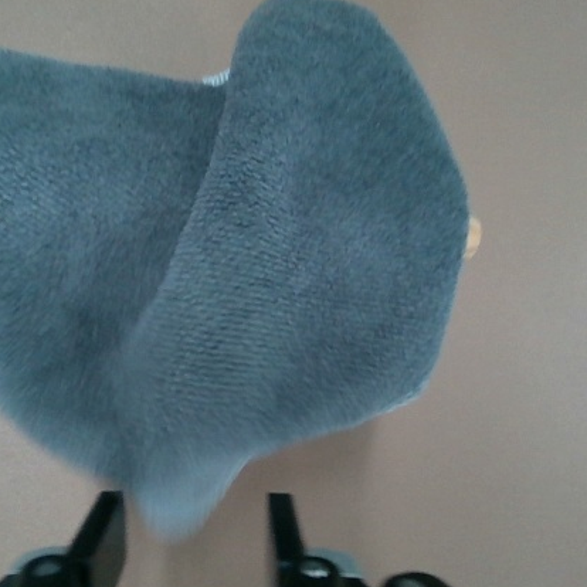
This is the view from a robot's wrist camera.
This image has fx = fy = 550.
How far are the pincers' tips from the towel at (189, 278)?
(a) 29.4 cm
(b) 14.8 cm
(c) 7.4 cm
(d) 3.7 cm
c
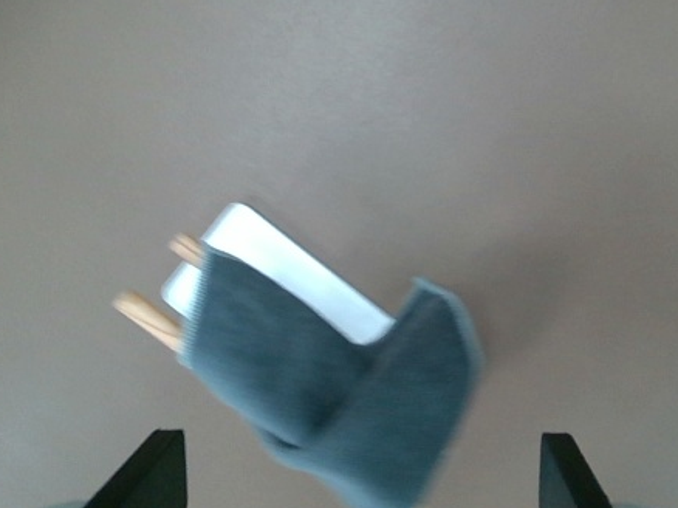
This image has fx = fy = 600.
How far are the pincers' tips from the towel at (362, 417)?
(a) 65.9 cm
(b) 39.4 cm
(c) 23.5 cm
c
